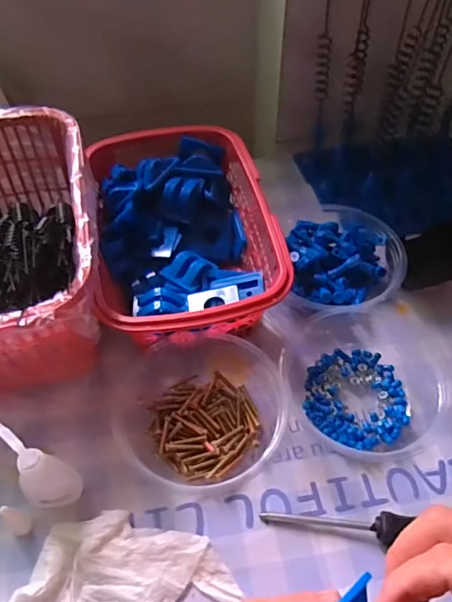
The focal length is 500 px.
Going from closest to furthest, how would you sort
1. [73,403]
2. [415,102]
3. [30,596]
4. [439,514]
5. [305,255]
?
[439,514]
[30,596]
[73,403]
[305,255]
[415,102]

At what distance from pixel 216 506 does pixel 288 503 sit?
0.05m

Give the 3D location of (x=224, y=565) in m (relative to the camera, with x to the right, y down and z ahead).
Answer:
(-0.001, 0.166, 0.312)

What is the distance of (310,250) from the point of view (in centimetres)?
42.5

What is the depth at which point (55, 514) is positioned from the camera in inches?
13.12

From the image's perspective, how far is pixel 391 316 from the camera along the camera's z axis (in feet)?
1.41

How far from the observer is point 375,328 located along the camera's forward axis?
42.2 cm

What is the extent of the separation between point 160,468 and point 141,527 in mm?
38

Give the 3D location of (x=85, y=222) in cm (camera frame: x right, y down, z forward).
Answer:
(-9.6, -5.3, 34.5)

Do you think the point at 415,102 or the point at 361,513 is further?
the point at 415,102

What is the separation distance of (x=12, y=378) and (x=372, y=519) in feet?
0.86

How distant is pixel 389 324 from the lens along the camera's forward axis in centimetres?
42.4

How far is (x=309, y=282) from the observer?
16.46 inches

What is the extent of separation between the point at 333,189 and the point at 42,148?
27.7cm

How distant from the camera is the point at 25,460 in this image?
0.949 feet

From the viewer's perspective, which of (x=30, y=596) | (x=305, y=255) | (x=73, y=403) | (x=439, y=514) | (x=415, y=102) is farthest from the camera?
(x=415, y=102)

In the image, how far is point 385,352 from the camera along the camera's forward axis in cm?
40.5

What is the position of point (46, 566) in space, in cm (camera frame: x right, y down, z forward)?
(-11.1, 16.4, 30.7)

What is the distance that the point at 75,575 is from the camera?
1.008ft

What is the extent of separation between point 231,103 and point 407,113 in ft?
0.75

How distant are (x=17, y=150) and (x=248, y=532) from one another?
36.6 cm

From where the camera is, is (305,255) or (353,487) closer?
(353,487)
